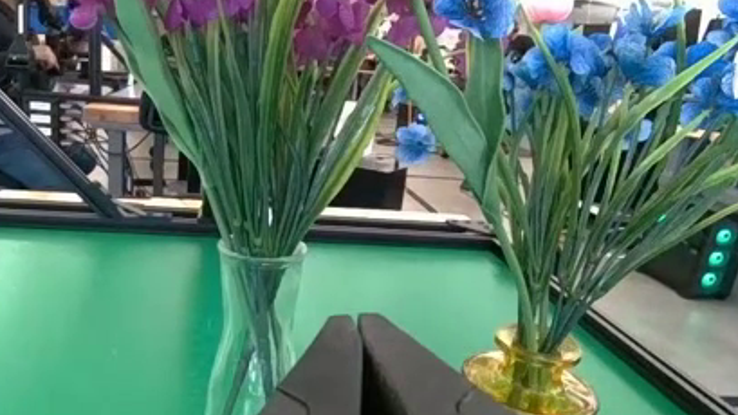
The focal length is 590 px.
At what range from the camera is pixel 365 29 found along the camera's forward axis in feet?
0.819

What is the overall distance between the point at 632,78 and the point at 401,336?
0.891ft

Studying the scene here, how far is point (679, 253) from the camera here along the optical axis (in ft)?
10.876

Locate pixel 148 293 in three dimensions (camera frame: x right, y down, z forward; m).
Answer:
(-0.216, 0.084, 0.546)

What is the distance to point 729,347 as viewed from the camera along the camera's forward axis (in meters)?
2.675

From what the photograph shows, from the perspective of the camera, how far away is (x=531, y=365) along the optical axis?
1.063ft

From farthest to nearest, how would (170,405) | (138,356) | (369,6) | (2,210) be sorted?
(2,210) > (138,356) > (170,405) > (369,6)

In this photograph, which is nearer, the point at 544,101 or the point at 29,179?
the point at 544,101

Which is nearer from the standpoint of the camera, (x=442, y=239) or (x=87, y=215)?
(x=87, y=215)

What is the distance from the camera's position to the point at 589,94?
13.20 inches

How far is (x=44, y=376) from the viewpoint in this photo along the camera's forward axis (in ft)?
1.281

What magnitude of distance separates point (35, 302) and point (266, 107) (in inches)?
14.75

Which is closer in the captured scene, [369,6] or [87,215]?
[369,6]

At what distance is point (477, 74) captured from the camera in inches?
10.12

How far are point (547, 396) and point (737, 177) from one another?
0.470 ft

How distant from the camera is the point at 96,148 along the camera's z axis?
6.630 ft

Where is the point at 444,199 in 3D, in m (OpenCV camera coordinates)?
(0.551, -0.056, 4.540)

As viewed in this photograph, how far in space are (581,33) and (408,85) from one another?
0.494ft

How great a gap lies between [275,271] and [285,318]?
3.2cm

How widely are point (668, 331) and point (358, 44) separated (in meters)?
2.897

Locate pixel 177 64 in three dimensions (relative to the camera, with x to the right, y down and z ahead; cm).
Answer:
(-8.6, -6.4, 25.7)

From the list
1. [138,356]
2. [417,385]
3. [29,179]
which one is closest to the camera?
[417,385]

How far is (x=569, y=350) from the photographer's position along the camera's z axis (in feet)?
1.111
